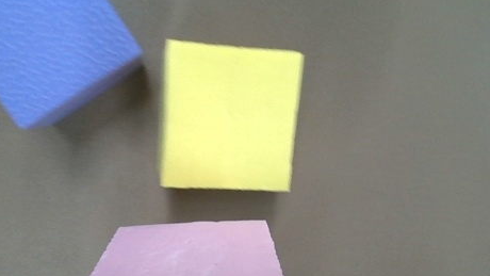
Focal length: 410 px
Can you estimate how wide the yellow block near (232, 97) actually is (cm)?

5.8 centimetres

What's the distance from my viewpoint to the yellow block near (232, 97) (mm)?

176 millimetres

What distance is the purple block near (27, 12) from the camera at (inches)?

6.4 inches

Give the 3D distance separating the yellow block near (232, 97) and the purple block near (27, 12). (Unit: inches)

3.5 inches

